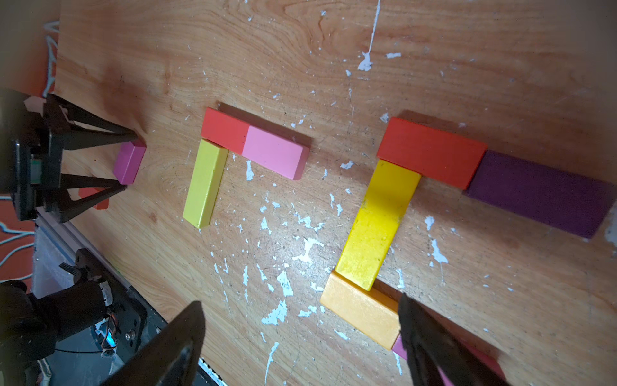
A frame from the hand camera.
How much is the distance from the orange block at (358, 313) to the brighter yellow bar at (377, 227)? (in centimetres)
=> 6.6 cm
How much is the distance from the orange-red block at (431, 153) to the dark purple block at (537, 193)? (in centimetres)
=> 5.8 cm
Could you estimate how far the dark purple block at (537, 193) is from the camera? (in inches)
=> 4.8 in
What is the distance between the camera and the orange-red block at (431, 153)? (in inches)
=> 5.7 in
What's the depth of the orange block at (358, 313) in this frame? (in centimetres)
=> 16.8 cm
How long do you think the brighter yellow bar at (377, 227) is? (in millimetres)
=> 89 mm
